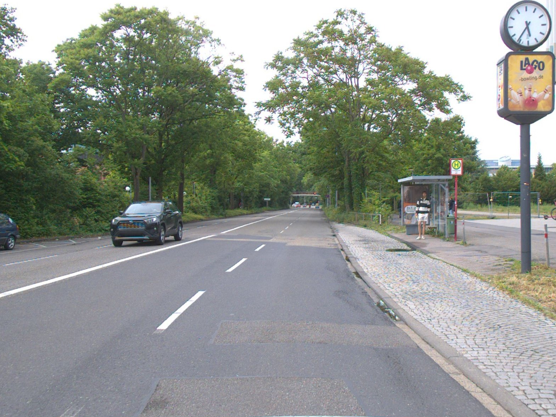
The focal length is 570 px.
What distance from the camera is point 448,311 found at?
8.33m

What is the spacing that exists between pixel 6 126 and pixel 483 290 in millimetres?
19325

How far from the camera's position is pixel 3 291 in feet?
33.2

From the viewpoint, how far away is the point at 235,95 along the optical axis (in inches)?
1733

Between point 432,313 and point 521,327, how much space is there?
1381mm

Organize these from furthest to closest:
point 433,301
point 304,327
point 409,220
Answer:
point 409,220 > point 433,301 > point 304,327

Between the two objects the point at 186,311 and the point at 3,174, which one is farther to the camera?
the point at 3,174

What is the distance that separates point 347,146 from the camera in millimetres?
46651

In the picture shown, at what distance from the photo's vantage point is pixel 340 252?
20.0 meters

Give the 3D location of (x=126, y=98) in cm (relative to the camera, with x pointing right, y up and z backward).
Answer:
(-1054, 733, -4012)

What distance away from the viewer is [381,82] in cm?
4293

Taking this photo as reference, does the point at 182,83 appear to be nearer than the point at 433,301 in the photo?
No

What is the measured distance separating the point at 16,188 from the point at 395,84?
28.9 m

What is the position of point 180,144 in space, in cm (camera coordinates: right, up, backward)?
(-783, 490, -4610)

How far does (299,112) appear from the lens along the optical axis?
53131 millimetres

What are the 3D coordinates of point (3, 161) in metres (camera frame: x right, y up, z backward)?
(-11.22, 1.83, -23.63)

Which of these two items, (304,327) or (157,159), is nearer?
(304,327)

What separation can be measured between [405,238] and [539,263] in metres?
11.4

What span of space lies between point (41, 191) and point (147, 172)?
18767 millimetres

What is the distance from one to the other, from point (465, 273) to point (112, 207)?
25883mm

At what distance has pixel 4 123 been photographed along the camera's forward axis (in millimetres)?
22198

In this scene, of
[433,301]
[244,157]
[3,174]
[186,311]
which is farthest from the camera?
[244,157]

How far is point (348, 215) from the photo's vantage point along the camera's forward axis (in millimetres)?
45403
